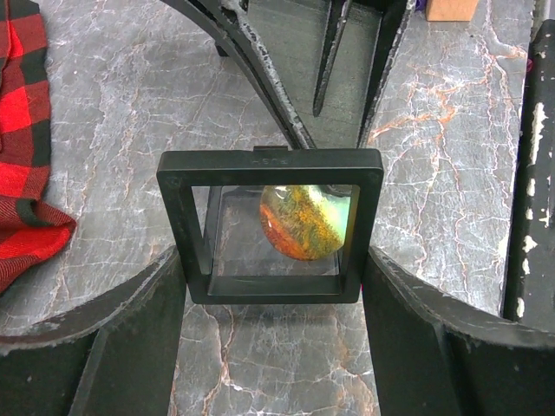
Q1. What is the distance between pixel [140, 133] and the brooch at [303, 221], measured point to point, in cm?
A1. I'd say 14.4 cm.

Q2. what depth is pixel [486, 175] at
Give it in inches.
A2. Maybe 7.9 in.

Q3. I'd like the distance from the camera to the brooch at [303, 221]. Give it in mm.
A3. 150 mm.

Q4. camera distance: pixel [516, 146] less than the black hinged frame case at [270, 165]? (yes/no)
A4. No.

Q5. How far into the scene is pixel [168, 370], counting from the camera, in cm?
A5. About 11.0 cm.

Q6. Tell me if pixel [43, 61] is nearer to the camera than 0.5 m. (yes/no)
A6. Yes.

